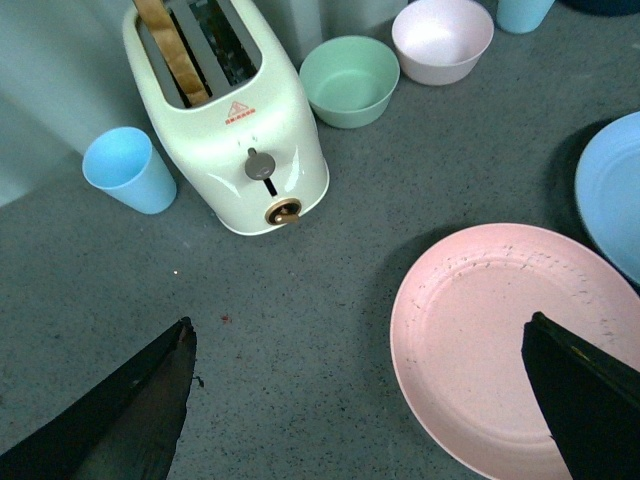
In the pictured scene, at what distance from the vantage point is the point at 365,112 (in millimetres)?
462

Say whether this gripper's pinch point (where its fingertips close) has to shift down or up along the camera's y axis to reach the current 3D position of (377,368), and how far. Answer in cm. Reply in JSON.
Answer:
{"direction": "down", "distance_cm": 9.5}

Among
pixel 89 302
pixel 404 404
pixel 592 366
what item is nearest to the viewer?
pixel 592 366

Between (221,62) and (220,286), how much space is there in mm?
224

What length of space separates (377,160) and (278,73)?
0.184 m

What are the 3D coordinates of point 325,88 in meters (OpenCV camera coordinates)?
(0.008, -0.208, 0.528)

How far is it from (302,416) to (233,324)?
116 mm

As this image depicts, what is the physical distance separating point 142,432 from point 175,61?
1.044 ft

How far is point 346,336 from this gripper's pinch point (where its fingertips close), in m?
0.303

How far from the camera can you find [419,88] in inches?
20.36

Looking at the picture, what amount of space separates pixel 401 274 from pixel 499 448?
0.177 m

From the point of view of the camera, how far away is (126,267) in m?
0.461

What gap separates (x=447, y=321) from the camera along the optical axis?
38.4cm

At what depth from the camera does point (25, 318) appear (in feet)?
1.472

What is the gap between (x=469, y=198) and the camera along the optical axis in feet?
1.461

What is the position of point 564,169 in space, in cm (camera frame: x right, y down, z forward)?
(27.4, -8.5, 44.2)

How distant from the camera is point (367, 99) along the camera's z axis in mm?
513

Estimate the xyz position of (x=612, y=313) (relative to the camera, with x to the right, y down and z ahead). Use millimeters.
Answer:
(264, 61, 356)

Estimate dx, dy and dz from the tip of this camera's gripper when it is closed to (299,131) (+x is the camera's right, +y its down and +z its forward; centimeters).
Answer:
(-2.6, -11.8, 23.5)

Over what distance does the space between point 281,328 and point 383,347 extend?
0.341ft

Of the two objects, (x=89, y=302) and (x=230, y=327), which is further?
(x=89, y=302)

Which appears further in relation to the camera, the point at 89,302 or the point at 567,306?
the point at 89,302

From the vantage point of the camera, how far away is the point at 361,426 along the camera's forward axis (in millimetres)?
360

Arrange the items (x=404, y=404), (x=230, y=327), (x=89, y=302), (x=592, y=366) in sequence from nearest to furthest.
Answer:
1. (x=592, y=366)
2. (x=404, y=404)
3. (x=230, y=327)
4. (x=89, y=302)

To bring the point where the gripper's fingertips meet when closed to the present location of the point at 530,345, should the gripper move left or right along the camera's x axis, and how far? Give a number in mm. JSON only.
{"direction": "right", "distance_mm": 42}

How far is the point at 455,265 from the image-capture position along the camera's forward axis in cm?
39.5
